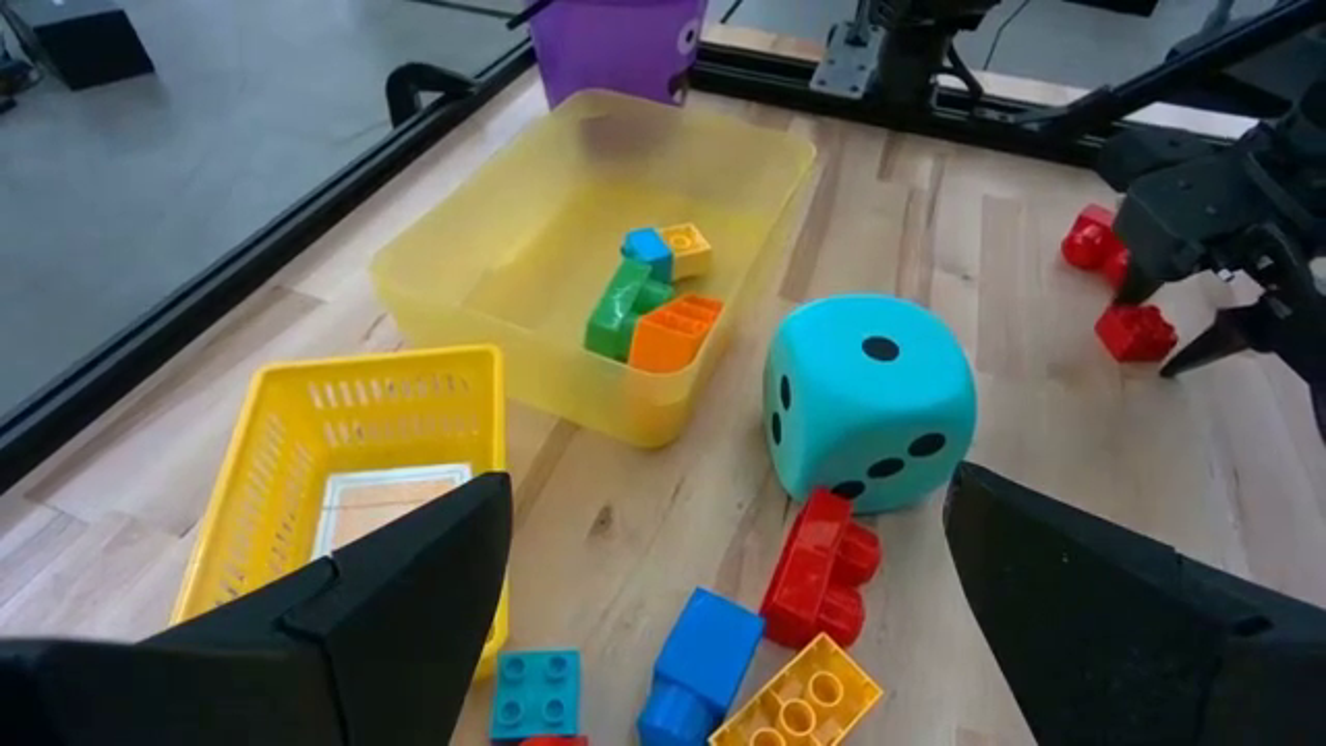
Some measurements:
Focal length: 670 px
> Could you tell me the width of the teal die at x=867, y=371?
0.097 metres.
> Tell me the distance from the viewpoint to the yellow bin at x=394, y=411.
0.332 metres.
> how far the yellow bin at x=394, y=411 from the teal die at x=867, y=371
0.227 metres.
